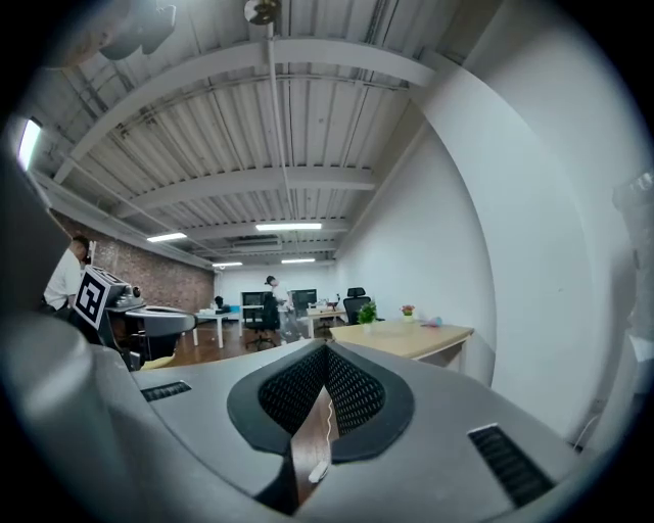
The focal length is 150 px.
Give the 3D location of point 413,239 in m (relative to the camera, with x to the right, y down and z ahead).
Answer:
(1.535, -0.375, 2.348)

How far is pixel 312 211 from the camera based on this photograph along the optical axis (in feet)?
16.074

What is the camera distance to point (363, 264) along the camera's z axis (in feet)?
15.770

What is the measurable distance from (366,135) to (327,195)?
6.487ft

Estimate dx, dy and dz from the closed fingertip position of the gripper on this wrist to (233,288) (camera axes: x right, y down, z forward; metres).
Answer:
(-5.302, 1.557, 8.265)

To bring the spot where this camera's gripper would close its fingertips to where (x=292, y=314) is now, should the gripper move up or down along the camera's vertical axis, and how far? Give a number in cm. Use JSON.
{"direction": "down", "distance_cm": 167.0}

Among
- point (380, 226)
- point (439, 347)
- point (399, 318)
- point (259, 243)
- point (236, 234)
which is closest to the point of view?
point (439, 347)

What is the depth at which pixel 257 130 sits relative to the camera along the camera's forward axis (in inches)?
78.99

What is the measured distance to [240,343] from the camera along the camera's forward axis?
4857mm

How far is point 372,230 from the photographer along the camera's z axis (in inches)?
156.60

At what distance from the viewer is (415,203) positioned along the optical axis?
2.203 metres

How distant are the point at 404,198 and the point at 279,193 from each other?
298.7 cm

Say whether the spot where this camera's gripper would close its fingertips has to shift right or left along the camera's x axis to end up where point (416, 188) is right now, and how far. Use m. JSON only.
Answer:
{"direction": "right", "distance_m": 1.524}

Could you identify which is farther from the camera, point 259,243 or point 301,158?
point 259,243

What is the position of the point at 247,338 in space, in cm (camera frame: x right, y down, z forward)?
(-303.6, 314.5, 552.3)

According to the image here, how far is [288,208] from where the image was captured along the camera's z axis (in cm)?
453.9

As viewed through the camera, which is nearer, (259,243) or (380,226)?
(380,226)

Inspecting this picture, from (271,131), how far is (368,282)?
4.320 metres

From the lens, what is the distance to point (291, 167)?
9.349 feet

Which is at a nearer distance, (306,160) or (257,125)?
(257,125)

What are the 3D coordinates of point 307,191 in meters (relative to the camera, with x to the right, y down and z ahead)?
(-0.399, -1.851, 3.813)

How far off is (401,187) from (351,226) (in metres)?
2.790

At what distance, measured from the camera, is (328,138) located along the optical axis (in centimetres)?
233.1

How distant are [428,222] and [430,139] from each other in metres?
1.223

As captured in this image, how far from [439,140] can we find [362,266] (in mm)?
3935

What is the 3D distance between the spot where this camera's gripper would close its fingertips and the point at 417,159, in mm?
2920

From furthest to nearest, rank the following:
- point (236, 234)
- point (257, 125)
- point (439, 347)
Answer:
point (236, 234), point (257, 125), point (439, 347)
